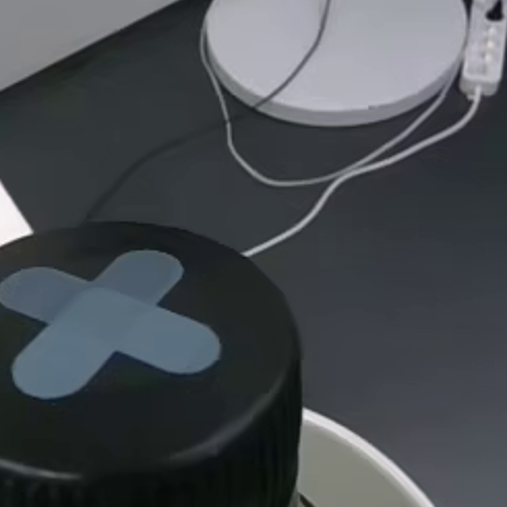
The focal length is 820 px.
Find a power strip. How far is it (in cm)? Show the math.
Location: (489, 9)
Edges: (469, 33), (505, 38)
Size in pixels = sqrt((505 - 469)^2 + (38 - 33)^2) = 36 px
True size ≈ 7.7 cm
Distance from the camera = focal length * true size / size in pixels = 820 * 7.7 / 36 = 175.4 cm
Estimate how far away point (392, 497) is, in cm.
31.4
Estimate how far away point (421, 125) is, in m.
1.68
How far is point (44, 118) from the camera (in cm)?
181.4
